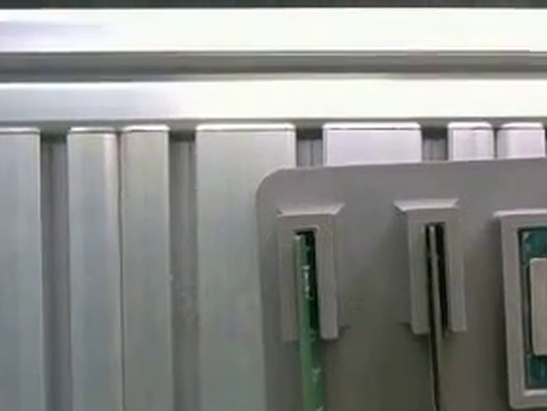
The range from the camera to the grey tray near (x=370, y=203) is 23.2 centimeters.
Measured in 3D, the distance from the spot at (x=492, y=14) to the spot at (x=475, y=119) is 3.5 centimeters.
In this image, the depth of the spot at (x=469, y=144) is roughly 23.5 centimeters.
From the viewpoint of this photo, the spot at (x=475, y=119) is 23.6 centimeters away.
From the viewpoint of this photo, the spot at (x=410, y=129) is 23.8 centimeters away.
